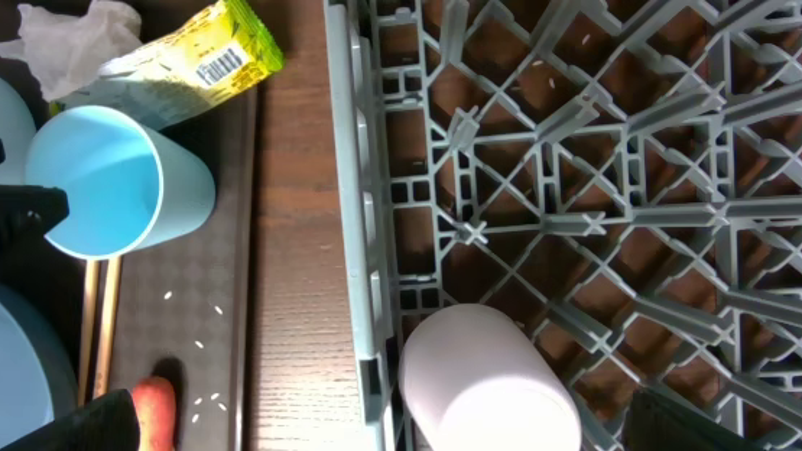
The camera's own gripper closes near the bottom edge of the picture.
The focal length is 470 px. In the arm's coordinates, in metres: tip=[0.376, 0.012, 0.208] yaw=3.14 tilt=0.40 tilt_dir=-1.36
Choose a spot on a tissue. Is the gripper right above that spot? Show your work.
Tissue: at (64, 45)
Spot straight below the gripper: (415, 300)
Gap right in the image: about -0.222 m
Gap up in the image: about 0.160 m
Image right, in the arm's axes = (cos(yaw), sin(yaw)) = (cos(3.14), sin(3.14)) = (-1.000, 0.002)
Image up, in the arm's axes = (-sin(yaw), cos(yaw)) = (-0.002, -1.000)
Move = gap right * image right + gap up * image up = -0.222 * (-1.000, 0.002) + 0.160 * (-0.002, -1.000) = (0.222, -0.160) m
Target = tip + move = (0.376, 0.012) + (0.222, -0.160) = (0.598, -0.148) m
Length of the move = sqrt(0.222^2 + (-0.160)^2) = 0.274 m
Lined up (within 0.02 m)? 0.274 >= 0.02, so no
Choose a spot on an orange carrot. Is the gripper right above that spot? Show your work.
Orange carrot: at (153, 392)
Spot straight below the gripper: (415, 300)
Gap right in the image: about -0.171 m
Gap up in the image: about -0.063 m
Image right, in the arm's axes = (cos(yaw), sin(yaw)) = (cos(3.14), sin(3.14)) = (-1.000, 0.002)
Image up, in the arm's axes = (-sin(yaw), cos(yaw)) = (-0.002, -1.000)
Move = gap right * image right + gap up * image up = -0.171 * (-1.000, 0.002) + (-0.063) * (-0.002, -1.000) = (0.171, 0.063) m
Target = tip + move = (0.376, 0.012) + (0.171, 0.063) = (0.547, 0.075) m
Length of the move = sqrt(0.171^2 + 0.063^2) = 0.182 m
Lined up (within 0.02 m)? 0.182 >= 0.02, so no
